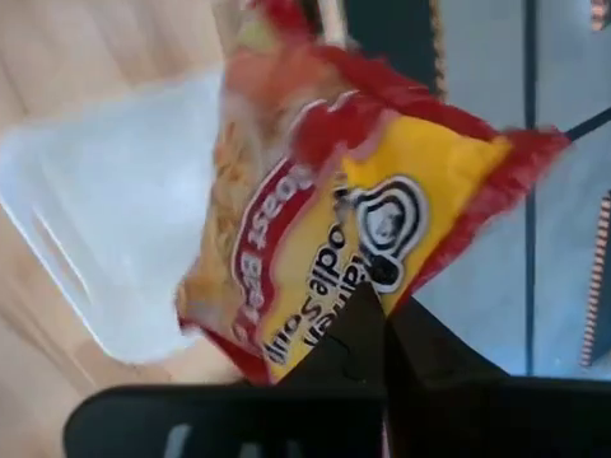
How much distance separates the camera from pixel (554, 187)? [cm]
Around 195.8 centimeters.
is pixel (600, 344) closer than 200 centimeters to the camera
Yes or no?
No.
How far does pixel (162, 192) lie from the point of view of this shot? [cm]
Around 29.4 centimeters.
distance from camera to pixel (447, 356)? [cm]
Around 6.5 centimeters.
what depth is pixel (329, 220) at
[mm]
Around 108 millimeters.
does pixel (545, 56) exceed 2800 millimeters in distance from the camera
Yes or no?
No.
